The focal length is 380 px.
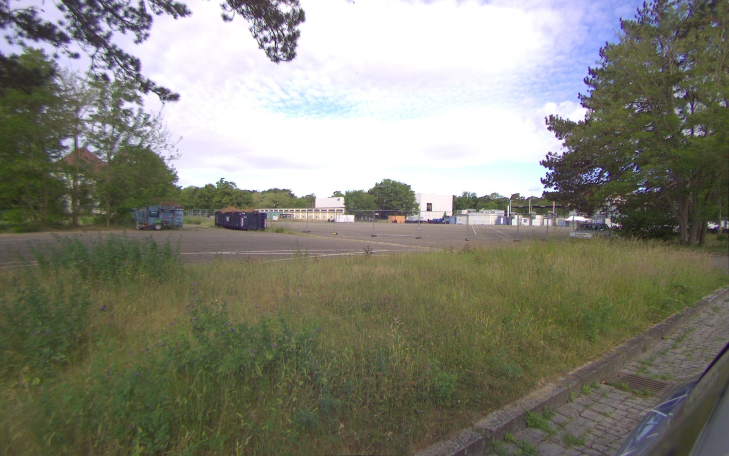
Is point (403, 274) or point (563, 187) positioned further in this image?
point (563, 187)

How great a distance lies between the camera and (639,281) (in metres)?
6.80

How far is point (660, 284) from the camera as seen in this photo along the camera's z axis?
22.7 feet

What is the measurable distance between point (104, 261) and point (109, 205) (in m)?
24.1

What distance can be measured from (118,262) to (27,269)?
1222 mm

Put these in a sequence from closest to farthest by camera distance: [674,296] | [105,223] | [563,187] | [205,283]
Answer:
[205,283] → [674,296] → [105,223] → [563,187]

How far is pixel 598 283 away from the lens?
6031 mm

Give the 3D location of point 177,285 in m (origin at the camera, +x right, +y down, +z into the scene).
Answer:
(-2.68, 0.88, 5.54)

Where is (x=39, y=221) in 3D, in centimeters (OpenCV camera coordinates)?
(-1955, -14, 2303)

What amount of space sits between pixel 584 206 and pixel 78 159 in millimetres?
36275

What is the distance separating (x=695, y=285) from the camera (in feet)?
24.6

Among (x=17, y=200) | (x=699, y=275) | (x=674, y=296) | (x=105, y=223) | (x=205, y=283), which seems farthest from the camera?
(x=105, y=223)

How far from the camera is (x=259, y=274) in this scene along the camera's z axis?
6699mm

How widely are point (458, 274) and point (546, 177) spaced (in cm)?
2995

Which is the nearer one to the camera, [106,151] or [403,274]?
[403,274]

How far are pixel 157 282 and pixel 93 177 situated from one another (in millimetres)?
22004

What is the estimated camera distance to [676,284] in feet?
25.1

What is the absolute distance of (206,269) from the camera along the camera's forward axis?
7.35m

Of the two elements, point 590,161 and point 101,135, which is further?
point 590,161

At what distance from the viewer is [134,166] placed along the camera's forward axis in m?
26.9

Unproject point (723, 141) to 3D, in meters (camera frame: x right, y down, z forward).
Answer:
(19.35, -4.21, 20.02)

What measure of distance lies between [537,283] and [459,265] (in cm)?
280

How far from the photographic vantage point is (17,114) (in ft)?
67.6
